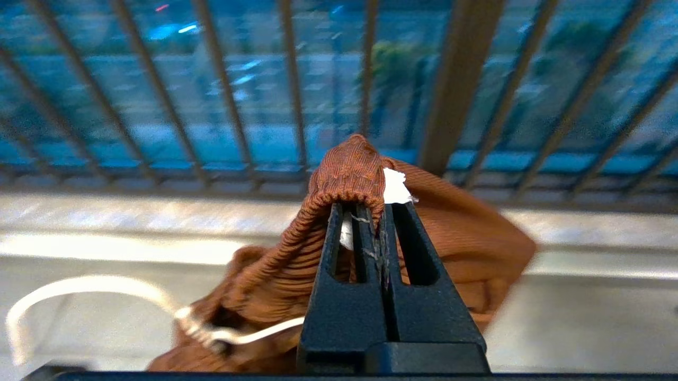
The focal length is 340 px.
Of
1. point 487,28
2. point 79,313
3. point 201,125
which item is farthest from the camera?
point 79,313

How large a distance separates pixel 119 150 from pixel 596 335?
140.8 cm

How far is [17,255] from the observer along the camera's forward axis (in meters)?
1.118

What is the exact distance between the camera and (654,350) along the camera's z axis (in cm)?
94.7

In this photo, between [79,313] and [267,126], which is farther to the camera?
[79,313]

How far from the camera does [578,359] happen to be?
3.117 feet

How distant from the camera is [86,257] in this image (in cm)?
108.4

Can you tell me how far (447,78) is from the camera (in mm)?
599

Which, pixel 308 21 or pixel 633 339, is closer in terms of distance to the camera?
pixel 308 21

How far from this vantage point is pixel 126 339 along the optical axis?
38.34 inches

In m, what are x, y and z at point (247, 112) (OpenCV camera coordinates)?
(-0.191, -0.163, 0.700)

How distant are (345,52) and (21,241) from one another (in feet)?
3.841

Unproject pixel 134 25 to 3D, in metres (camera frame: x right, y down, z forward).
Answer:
(-0.354, -0.286, 0.580)

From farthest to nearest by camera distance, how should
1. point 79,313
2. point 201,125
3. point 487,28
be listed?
point 79,313
point 201,125
point 487,28

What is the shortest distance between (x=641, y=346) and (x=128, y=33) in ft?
4.816

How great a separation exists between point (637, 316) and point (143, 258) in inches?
59.64

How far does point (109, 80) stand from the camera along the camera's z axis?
2.212 feet

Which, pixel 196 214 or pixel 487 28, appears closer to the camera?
pixel 487 28

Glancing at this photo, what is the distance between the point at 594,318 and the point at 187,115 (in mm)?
1257

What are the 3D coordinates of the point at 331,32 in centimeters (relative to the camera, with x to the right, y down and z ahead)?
(-1.4, -26.6, 56.6)

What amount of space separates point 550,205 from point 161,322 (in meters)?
1.126

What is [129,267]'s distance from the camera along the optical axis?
110.5cm

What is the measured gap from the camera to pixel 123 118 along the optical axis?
746mm
